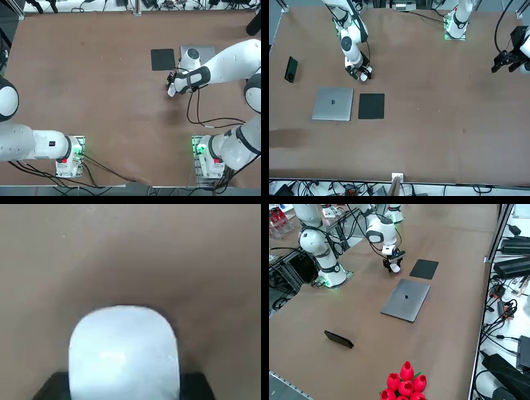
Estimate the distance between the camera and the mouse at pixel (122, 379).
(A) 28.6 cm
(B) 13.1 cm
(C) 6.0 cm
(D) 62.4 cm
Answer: (B)
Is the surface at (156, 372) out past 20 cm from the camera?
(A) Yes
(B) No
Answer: (B)
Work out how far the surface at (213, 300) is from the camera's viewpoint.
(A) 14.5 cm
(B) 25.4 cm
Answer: (A)
